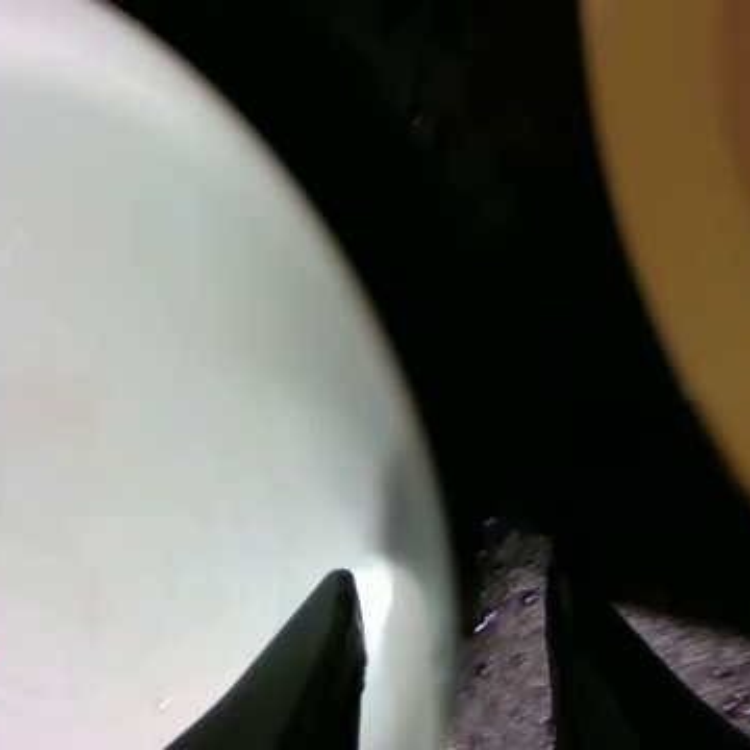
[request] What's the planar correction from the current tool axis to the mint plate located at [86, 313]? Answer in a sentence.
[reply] The sideways and vertical offset from the gripper's axis to the mint plate located at [86, 313] is 5.6 centimeters to the left and 3.5 centimeters up.
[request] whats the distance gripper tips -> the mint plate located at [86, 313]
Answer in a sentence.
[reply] The gap from the gripper tips to the mint plate located at [86, 313] is around 7.2 centimeters.
